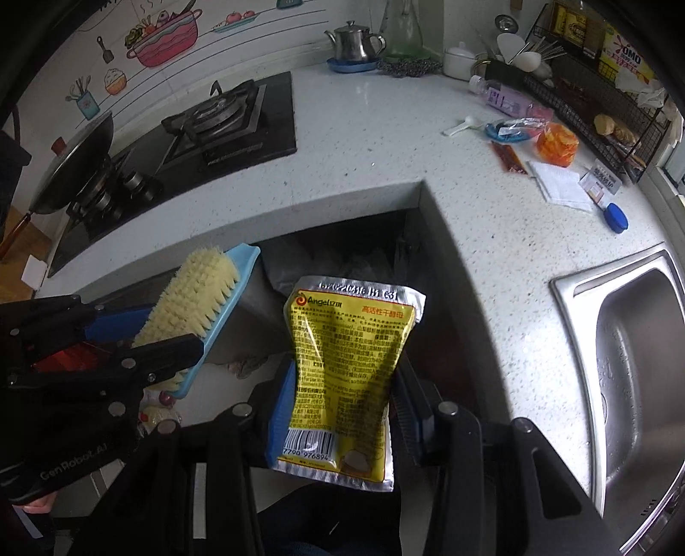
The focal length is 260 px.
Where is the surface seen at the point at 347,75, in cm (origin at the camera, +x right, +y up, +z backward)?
(0.6, 48.8, -43.7)

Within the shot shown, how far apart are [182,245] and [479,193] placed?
36.9cm

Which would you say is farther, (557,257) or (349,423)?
(557,257)

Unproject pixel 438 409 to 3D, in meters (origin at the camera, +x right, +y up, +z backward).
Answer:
(0.030, -0.038, -0.075)

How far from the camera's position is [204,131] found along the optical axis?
365mm

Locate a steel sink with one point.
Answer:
(633, 364)

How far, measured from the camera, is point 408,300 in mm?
112

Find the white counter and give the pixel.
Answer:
(385, 141)

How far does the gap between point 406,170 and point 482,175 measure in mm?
97

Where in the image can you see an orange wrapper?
(556,143)

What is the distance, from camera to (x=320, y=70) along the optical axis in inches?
18.49

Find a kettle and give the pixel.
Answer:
[355,41]

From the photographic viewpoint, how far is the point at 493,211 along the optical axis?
241mm

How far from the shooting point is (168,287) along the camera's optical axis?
132 mm

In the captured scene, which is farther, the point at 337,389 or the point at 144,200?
the point at 144,200

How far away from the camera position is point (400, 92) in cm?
37.5

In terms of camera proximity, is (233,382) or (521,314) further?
(233,382)

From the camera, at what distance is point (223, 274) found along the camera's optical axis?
0.139 metres

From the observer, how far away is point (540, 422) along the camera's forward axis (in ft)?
0.503

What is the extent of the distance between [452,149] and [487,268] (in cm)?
18.2

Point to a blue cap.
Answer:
[617, 217]

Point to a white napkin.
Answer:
(561, 185)

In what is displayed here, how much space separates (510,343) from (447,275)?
105 millimetres
